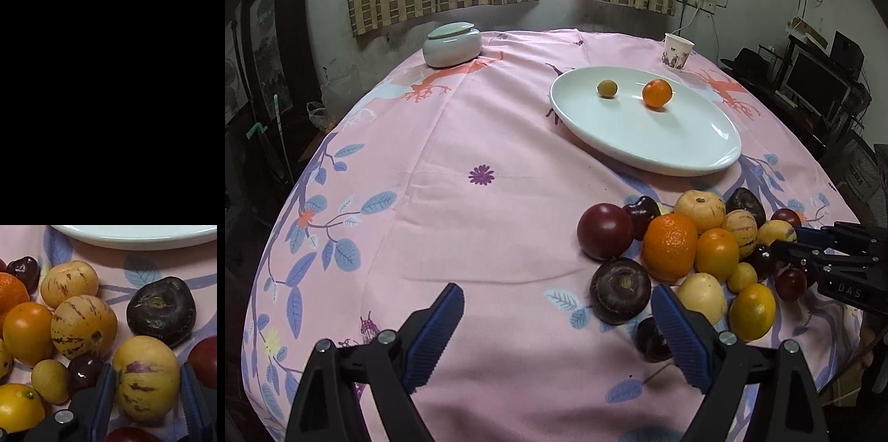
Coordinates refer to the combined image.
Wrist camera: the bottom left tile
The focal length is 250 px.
How far does the camera sit from the yellow purple-streaked fruit @ (146, 391)?
[1] 20.8 centimeters
[2] 40.5 centimeters
[3] 10.7 centimeters
Answer:
[3] 10.7 centimeters
How far away from the viewer does the surface at (197, 366) sit?
[1] 2.9 centimeters
[2] 4.7 centimeters
[3] 7.6 centimeters
[4] 12.1 centimeters
Answer:
[4] 12.1 centimeters
Distance of the yellow purple-streaked fruit @ (146, 391) relative to the surface at (176, 349)?
[1] 2.7 centimeters
[2] 5.6 centimeters
[3] 24.6 centimeters
[4] 11.7 centimeters
Answer:
[2] 5.6 centimeters
